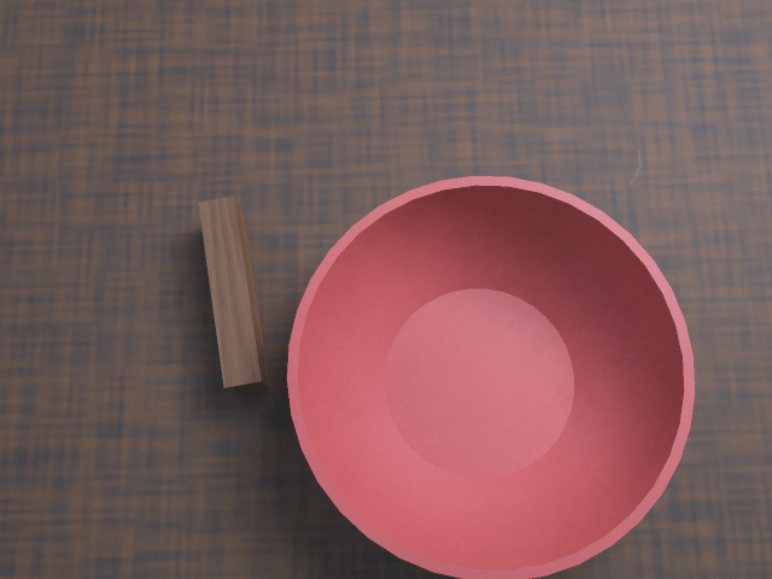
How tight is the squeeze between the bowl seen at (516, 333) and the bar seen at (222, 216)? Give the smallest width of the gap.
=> 1.6 cm
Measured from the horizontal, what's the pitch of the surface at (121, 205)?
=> 0°
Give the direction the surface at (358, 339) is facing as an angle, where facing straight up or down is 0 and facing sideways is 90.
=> 44°
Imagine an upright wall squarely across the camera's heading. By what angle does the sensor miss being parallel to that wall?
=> 77°
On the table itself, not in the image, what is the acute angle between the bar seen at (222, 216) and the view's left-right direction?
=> 80°
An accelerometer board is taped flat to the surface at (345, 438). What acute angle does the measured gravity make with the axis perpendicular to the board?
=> 53°
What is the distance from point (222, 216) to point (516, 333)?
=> 10.2 cm
